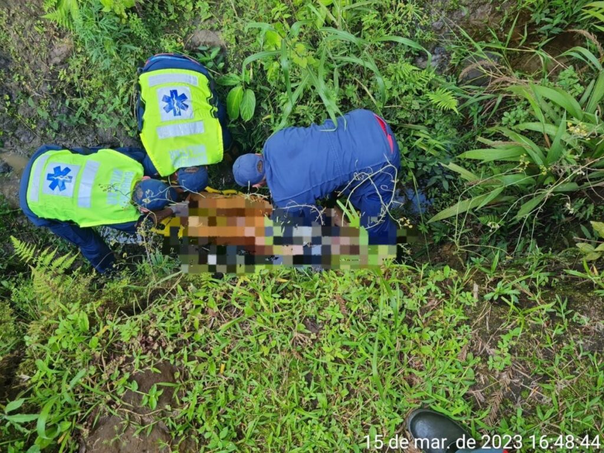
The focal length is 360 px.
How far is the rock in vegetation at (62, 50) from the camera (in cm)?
350.0
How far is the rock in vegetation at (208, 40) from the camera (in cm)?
328.3
